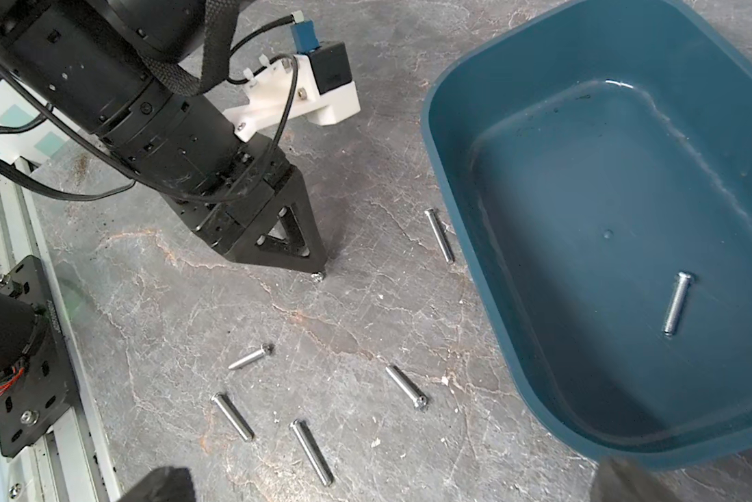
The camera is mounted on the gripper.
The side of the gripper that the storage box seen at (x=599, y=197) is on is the right.
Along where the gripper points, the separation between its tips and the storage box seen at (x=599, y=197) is 22 cm.
